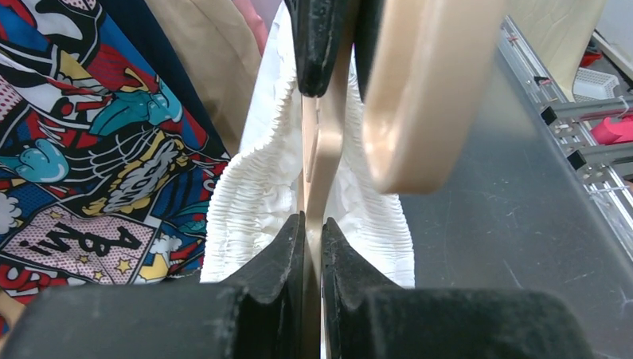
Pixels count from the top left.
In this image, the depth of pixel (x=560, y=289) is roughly 20.7 inches.
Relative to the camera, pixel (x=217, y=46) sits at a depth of 15.5 inches.
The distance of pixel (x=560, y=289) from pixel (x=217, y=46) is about 23.7 inches.
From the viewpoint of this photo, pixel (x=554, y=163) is 25.6 inches away.
